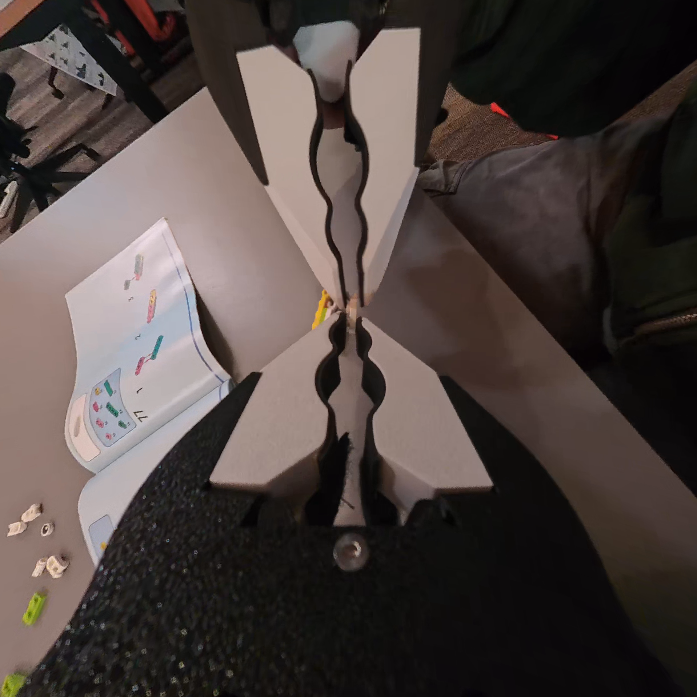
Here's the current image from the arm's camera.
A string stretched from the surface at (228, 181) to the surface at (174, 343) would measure 0.161 m.
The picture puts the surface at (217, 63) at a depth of 0.103 m.
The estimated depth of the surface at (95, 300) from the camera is 0.276 m.
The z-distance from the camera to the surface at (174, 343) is 0.212 m.
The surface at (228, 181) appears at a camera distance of 0.269 m.
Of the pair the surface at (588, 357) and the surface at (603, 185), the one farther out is the surface at (588, 357).
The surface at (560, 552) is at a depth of 0.053 m.
